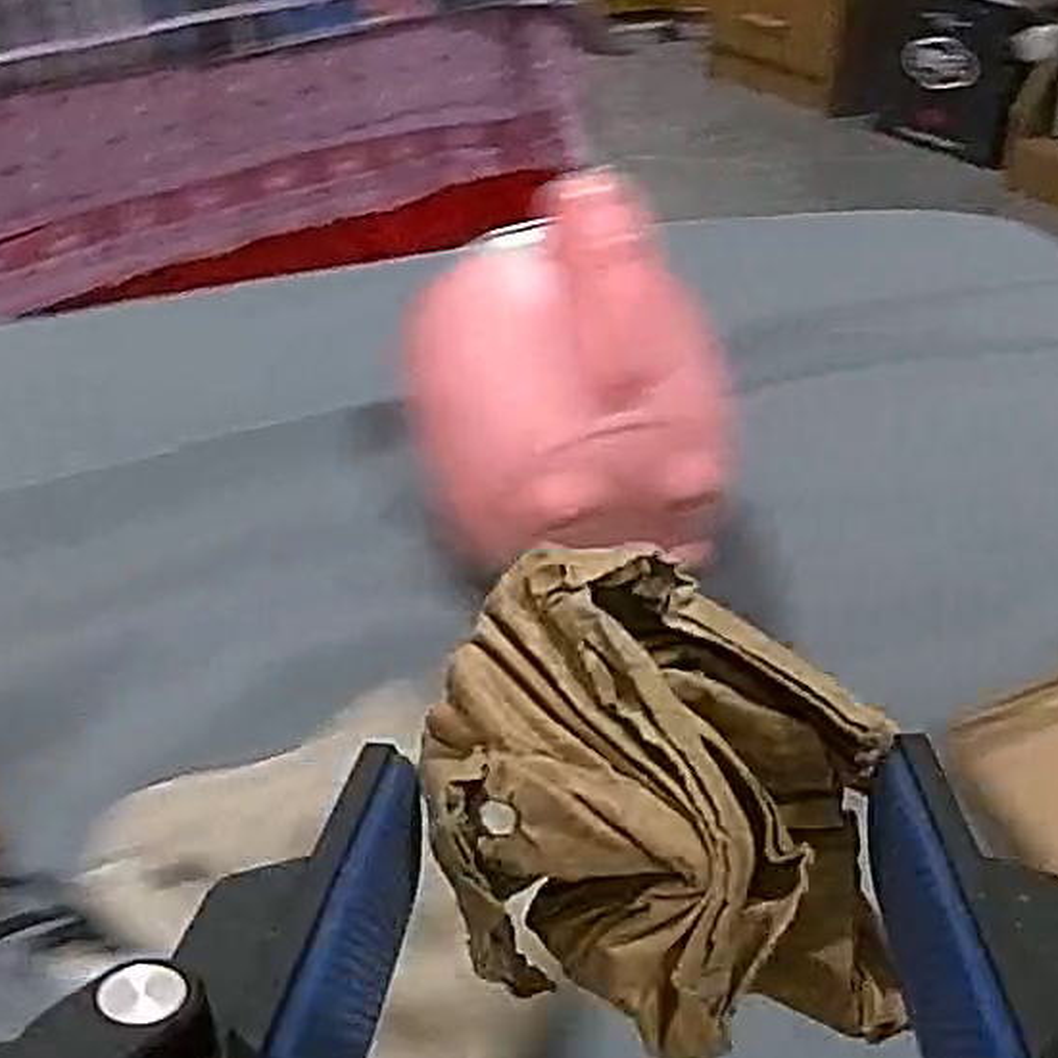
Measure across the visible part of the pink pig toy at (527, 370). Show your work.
Real span ≈ 7.7 cm
Edges: (405, 375), (722, 363)
Span in the image = sqrt((722 - 405)^2 + (375 - 363)^2) = 317 px
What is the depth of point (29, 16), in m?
0.911
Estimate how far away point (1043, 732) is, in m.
0.253
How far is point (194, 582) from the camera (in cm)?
28.2
